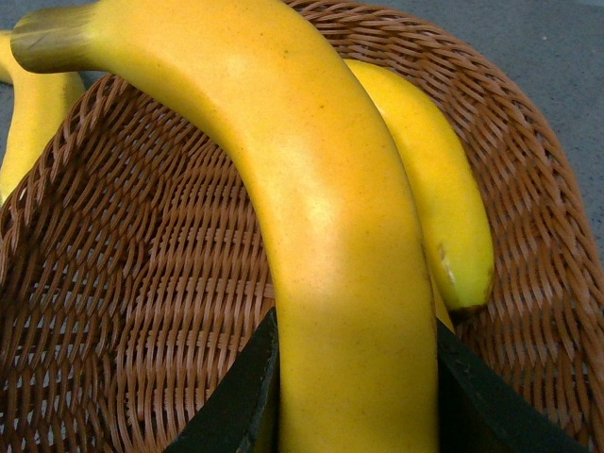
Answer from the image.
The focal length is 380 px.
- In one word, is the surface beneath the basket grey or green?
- Grey
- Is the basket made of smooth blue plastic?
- No, it is made of brown woven wicker.
- I need the actual distance from the wicker basket at <141, 284> to the banana at <322, 217>, not the on-screen one. Answer in a sentence.
- They're about 6.6 inches apart.
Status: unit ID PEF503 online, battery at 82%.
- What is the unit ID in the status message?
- The unit ID is PEF503.
- Quick one: depth of the wicker basket at <141, 284>? Answer in a sentence.
- It's about 8.1 inches away.
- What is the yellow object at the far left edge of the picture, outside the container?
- A banana
- How far is the spot at pixel <152, 76> from me, looking through this camera? Answer in a sentence.
- The depth is 3.4 inches.
- Give me the direct distance from the spot at pixel <373, 300> to the spot at pixel <277, 339>. Answer in a sentence.
- That's roughly 1.0 inches.
